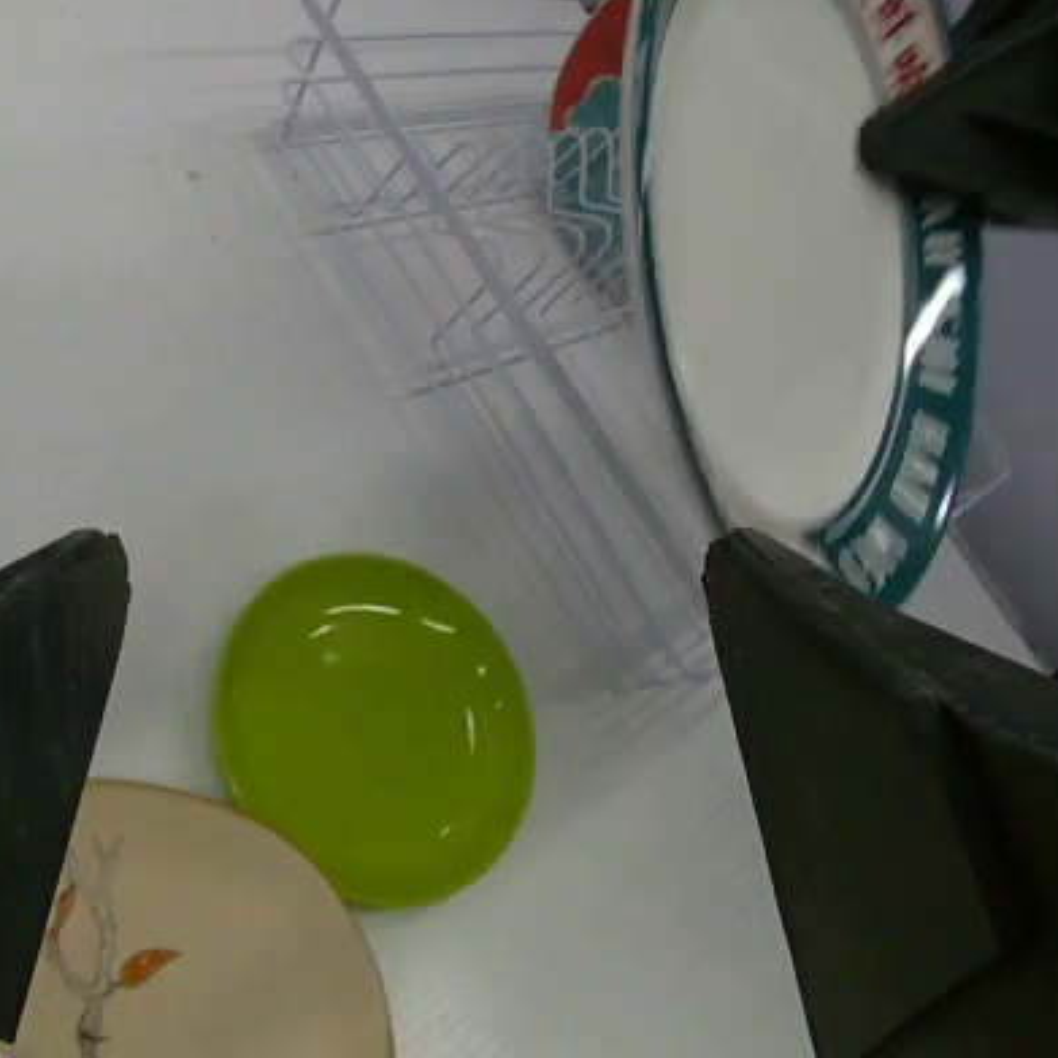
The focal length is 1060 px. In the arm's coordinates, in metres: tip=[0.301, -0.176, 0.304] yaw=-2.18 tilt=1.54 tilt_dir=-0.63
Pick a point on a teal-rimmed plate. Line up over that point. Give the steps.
Teal-rimmed plate: at (807, 293)
Spot straight below the gripper: (33, 933)
Error right in the image ≈ 0.127 m
Error up in the image ≈ 0.123 m
Image right, in the arm's axes = (cos(yaw), sin(yaw)) = (cos(-2.18), sin(-2.18)) = (-0.572, -0.820)
Image up, in the arm's axes = (-sin(yaw), cos(yaw)) = (0.820, -0.572)
Move = error right · image right + error up · image up = 0.127 · (-0.572, -0.820) + 0.123 · (0.820, -0.572) = (0.028, -0.174) m
Goal = tip + move = (0.301, -0.176) + (0.028, -0.174) = (0.329, -0.350) m
Distance to move = √(0.028² + (-0.174)²) = 0.176 m
Lined up before the move (within 0.02 m)? 0.176 ≥ 0.02, so no
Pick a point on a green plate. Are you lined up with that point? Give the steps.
Green plate: at (374, 721)
Spot straight below the gripper: (33, 933)
Error right in the image ≈ 0.122 m
Error up in the image ≈ 0.095 m
Image right, in the arm's axes = (cos(yaw), sin(yaw)) = (cos(-2.18), sin(-2.18)) = (-0.572, -0.820)
Image up, in the arm's axes = (-sin(yaw), cos(yaw)) = (0.820, -0.572)
Move = error right · image right + error up · image up = 0.122 · (-0.572, -0.820) + 0.095 · (0.820, -0.572) = (0.008, -0.154) m
Goal = tip + move = (0.301, -0.176) + (0.008, -0.154) = (0.309, -0.330) m
Distance to move = √(0.008² + (-0.154)²) = 0.154 m
Lined up (within 0.02 m)? 0.154 ≥ 0.02, so no
